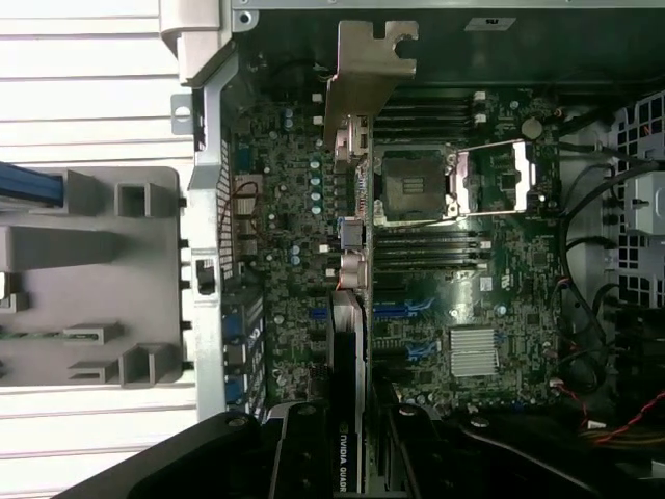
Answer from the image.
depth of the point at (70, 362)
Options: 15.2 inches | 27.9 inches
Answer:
15.2 inches
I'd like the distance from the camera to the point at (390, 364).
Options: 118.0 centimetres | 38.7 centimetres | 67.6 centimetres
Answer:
38.7 centimetres
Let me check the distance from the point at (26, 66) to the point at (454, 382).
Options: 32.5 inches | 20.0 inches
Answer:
20.0 inches
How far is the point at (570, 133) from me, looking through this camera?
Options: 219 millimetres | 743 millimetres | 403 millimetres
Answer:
403 millimetres
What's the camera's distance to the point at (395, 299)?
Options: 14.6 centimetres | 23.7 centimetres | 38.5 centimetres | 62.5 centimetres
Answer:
38.5 centimetres
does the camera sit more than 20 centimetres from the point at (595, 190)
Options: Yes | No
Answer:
Yes
